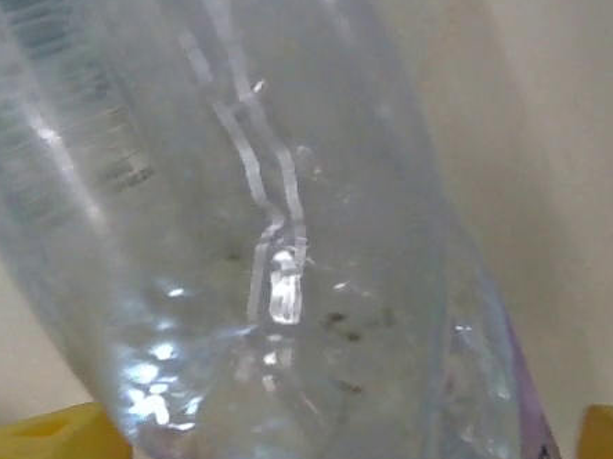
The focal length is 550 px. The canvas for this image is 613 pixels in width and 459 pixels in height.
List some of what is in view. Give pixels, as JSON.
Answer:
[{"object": "clear bottle", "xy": [252, 249]}]

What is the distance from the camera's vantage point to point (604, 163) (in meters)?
0.099

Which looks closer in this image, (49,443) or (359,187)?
(49,443)

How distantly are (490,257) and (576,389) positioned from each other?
3.9 cm

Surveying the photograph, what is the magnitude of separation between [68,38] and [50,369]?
6.9cm

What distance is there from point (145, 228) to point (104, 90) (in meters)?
0.026

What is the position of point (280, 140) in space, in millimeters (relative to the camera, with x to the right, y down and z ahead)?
(-5, -16, 100)

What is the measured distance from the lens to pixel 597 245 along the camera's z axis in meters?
0.104

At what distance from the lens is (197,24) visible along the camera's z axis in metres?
0.096

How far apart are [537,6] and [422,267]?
51 mm

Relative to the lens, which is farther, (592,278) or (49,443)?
(592,278)

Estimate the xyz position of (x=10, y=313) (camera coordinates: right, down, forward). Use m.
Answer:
(-0.061, 0.017, 0.116)

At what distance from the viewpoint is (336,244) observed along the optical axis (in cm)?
10.2

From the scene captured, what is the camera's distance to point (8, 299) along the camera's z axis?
0.377ft

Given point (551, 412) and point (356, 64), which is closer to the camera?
point (356, 64)

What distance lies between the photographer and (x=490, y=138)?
0.325 ft

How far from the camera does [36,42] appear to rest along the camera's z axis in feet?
0.315

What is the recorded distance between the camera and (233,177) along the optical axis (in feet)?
0.334
